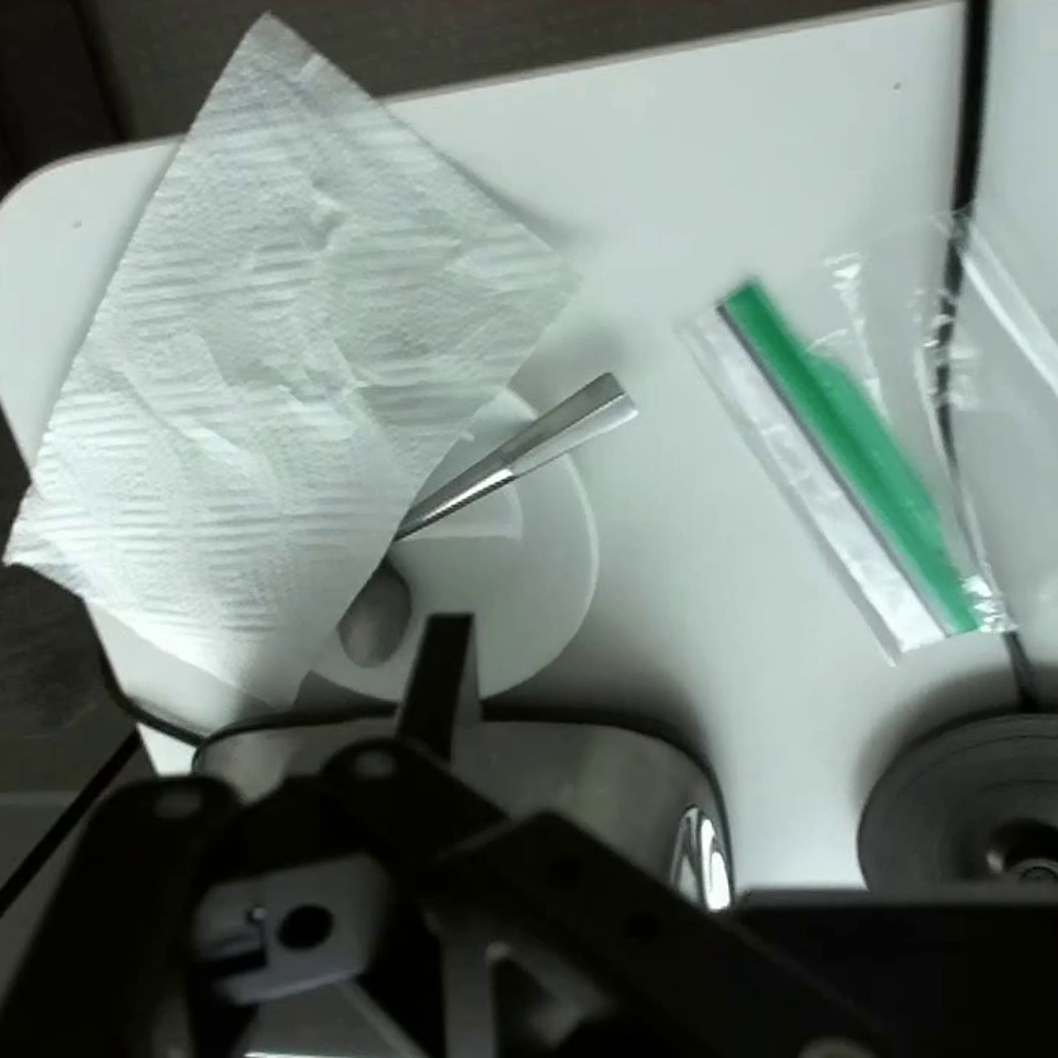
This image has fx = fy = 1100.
Width across the paper towel, please. Answer in millimetres. Return JSON.
Answer:
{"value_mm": 156}
Compute the depth of the plastic bag seen at (968, 535) in camera coordinates. Answer in millimetres. Return JSON.
Answer:
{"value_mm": 431}
how far the paper towel seen at (336, 298) from the plastic bag seen at (968, 535)
Answer in millimetres. Return JSON.
Answer:
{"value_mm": 263}
